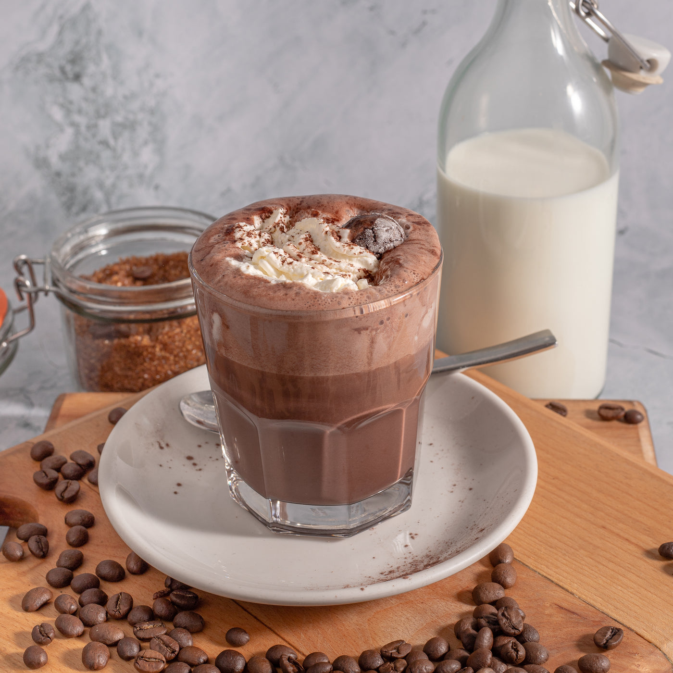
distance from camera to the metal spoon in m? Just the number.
0.498
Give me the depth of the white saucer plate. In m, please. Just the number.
0.429
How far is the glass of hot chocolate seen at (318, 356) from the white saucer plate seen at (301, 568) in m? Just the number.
0.077
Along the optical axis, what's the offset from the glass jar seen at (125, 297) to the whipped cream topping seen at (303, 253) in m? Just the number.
-0.142
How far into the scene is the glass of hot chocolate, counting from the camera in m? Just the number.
0.403
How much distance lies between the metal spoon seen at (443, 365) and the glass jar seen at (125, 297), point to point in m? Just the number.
0.154
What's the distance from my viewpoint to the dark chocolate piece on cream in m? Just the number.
0.422
